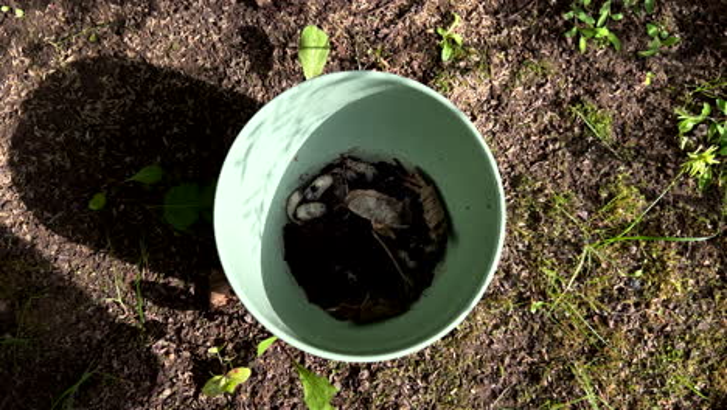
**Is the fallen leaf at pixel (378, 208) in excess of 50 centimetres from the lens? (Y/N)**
Y

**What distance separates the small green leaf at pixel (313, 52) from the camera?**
109.5 centimetres

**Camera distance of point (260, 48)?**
114.5 centimetres

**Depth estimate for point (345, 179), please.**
109.6 centimetres

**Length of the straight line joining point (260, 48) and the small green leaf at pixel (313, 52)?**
8.3 centimetres

